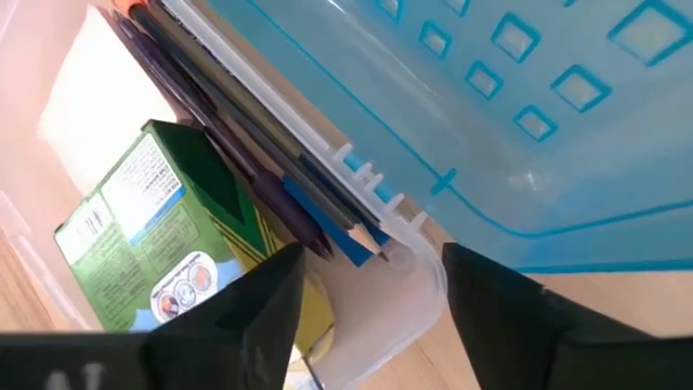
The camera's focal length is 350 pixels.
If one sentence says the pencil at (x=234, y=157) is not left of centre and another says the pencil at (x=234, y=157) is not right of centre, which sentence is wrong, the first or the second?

the first

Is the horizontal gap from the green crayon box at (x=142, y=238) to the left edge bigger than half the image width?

no

